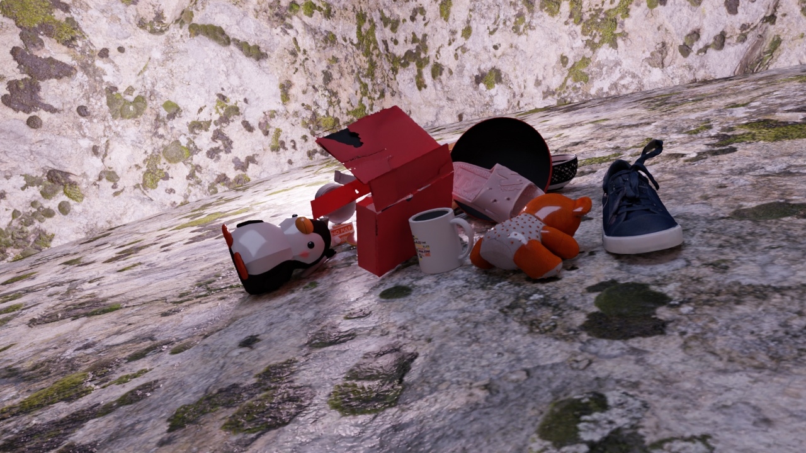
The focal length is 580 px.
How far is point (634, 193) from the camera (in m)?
0.812
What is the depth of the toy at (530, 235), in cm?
87.0
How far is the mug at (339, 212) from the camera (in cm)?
132.2
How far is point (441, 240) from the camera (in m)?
0.907
